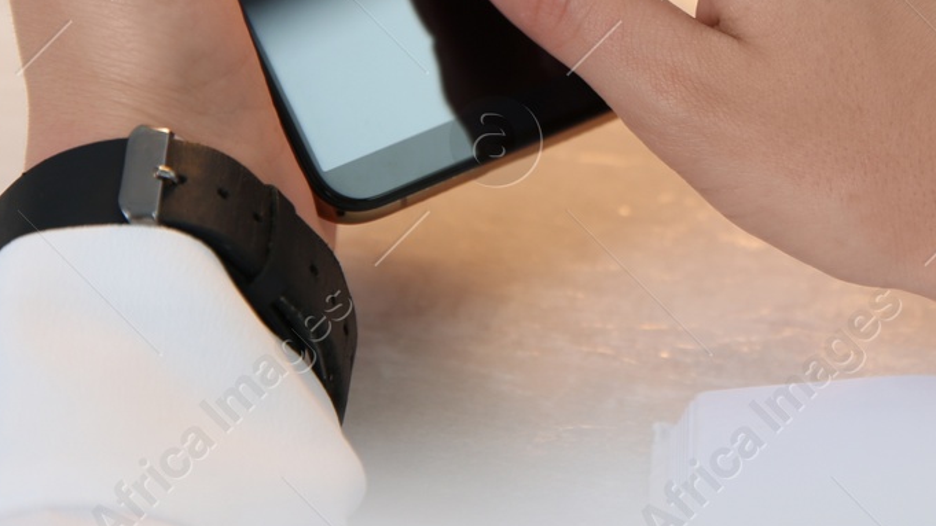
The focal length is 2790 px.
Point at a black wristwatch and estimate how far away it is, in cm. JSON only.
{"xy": [195, 212], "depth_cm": 46.8}
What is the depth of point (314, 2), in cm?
51.9
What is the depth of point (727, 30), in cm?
50.7
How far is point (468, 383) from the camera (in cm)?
50.2
